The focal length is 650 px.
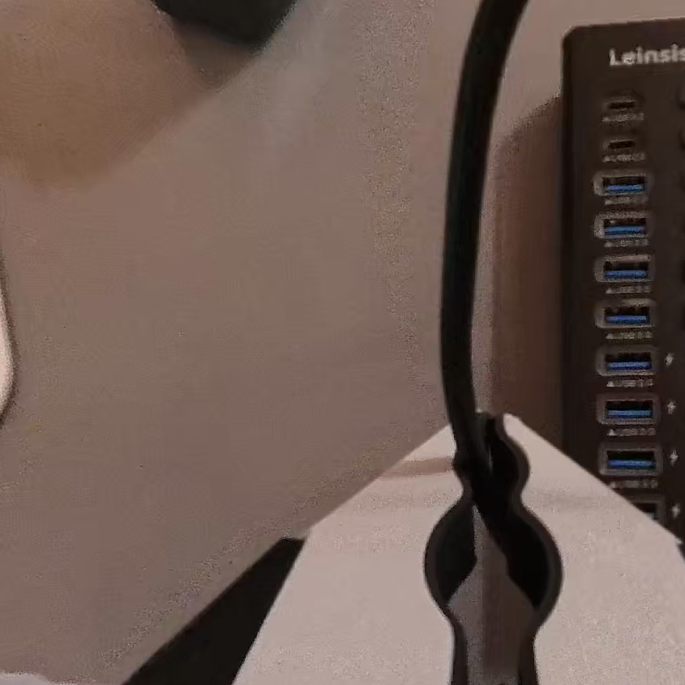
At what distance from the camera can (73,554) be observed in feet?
0.66

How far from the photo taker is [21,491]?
0.21 m

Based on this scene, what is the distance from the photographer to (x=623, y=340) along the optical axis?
16.6cm

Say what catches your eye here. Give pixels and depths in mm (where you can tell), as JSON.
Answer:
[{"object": "black USB hub", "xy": [661, 288], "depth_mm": 170}, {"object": "grey table", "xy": [236, 246], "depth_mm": 234}, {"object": "black cable", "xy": [472, 178]}]

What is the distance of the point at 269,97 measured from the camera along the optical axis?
25.8 cm

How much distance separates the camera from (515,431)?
11.8 centimetres

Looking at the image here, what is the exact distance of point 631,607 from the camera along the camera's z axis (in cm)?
7.2

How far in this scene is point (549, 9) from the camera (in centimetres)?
24.9

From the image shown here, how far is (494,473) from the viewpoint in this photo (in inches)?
4.70
